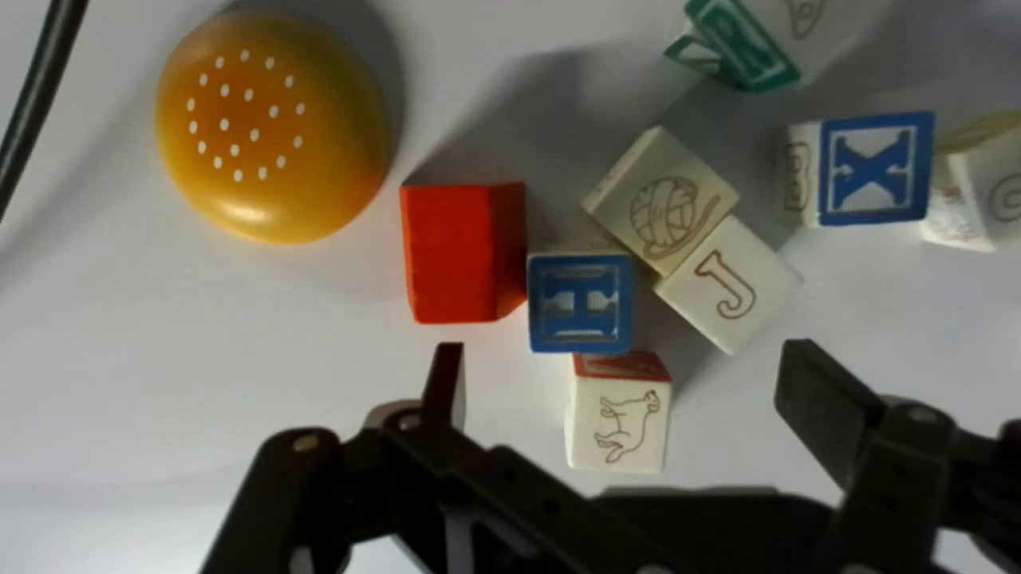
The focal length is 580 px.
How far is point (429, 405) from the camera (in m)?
0.12
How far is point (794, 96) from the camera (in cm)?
18.3
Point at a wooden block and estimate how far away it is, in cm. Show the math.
Pixel: (735, 281)
Edge pixels: (692, 324), (765, 244)
Apparent size = sqrt((765 - 692)^2 + (324 - 244)^2) = 108 px
Physical size ≈ 3.0 cm
Depth = focal length * physical size / apparent size = 580 * 3.0 / 108 = 16.1 cm
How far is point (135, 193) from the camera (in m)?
0.19
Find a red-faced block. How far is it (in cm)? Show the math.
Pixel: (466, 249)
Edge pixels: (462, 186), (466, 322)
Apparent size = sqrt((466 - 462)^2 + (322 - 186)^2) = 136 px
Physical size ≈ 3.8 cm
Depth = focal length * physical size / apparent size = 580 * 3.8 / 136 = 16.2 cm
